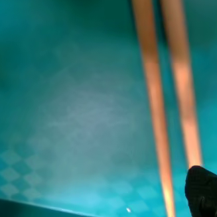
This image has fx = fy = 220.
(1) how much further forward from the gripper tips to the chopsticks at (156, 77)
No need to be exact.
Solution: The chopsticks at (156, 77) is 3 centimetres ahead.
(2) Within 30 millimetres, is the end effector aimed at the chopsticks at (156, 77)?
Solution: no
